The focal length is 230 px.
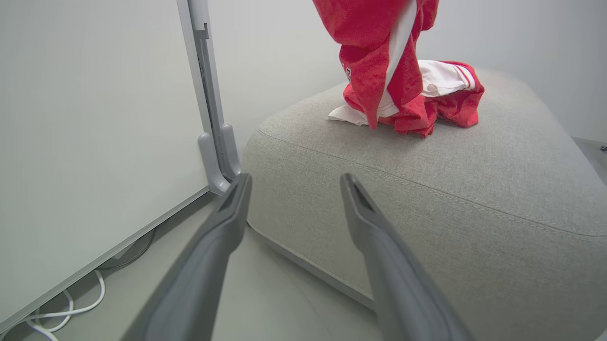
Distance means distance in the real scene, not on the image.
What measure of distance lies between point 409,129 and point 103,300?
0.698 m

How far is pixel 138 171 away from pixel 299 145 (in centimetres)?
39.0

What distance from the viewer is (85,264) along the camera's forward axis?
46.2cm

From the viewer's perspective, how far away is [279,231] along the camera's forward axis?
0.454 metres

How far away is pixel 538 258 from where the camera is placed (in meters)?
0.227

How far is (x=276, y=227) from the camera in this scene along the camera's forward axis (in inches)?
17.76

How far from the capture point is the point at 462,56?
3.227ft

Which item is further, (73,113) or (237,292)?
(237,292)

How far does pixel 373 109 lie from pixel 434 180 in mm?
120

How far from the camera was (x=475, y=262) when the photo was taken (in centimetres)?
25.6

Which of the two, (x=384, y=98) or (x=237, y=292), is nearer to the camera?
(x=384, y=98)

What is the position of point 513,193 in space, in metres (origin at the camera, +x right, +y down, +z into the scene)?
(0.236, 0.034, 0.254)

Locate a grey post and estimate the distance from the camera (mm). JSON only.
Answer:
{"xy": [214, 118], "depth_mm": 662}

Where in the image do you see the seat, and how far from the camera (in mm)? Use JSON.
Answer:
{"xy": [427, 198], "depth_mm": 279}

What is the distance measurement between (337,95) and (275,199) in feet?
0.884

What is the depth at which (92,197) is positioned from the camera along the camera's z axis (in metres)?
0.446

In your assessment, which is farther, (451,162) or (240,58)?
(240,58)

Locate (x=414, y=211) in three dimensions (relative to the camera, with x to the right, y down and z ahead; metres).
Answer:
(0.136, 0.060, 0.284)

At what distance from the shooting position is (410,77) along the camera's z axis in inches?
11.03
